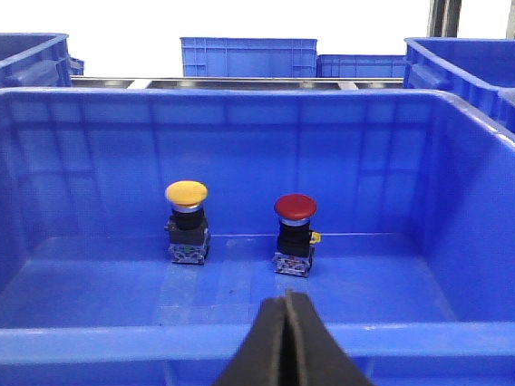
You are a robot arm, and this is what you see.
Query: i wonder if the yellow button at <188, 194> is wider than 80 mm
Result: no
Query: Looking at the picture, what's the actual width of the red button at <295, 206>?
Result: 37 mm
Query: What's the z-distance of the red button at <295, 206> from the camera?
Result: 406 mm
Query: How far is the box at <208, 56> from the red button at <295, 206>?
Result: 1122 mm
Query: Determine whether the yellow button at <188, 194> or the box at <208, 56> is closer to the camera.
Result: the yellow button
